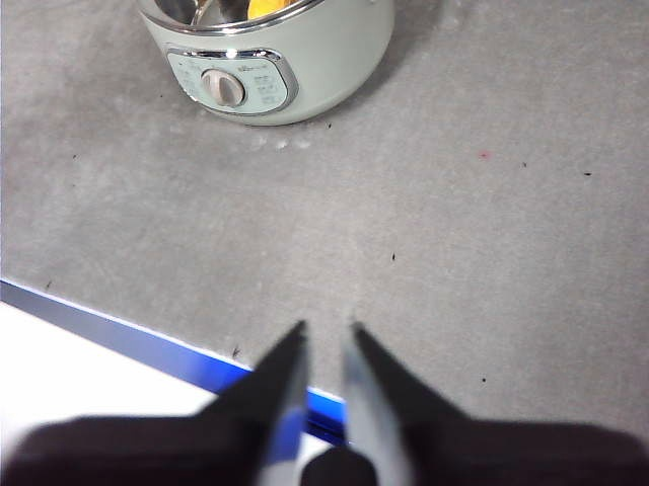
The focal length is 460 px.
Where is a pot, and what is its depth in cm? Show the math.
Location: (325, 61)
Edges: (168, 63), (378, 63)
Size in pixels = 378 - 168 = 210 px
Real size ≈ 20.3 cm
Depth = focal length · real size / size in pixels = 460 · 20.3 / 210 = 44.5 cm
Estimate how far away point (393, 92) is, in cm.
48.0
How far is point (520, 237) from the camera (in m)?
0.392
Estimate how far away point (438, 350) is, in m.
0.366
